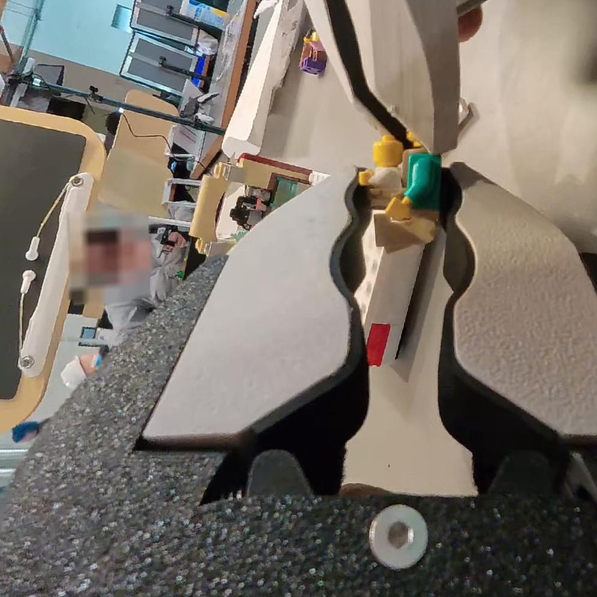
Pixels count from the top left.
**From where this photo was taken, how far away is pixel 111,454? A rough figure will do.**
7 centimetres

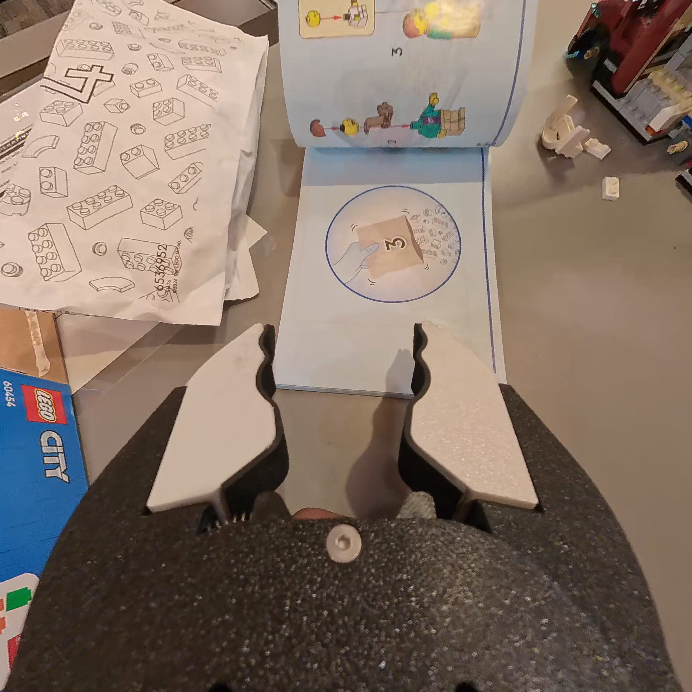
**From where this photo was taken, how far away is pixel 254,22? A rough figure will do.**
28 centimetres

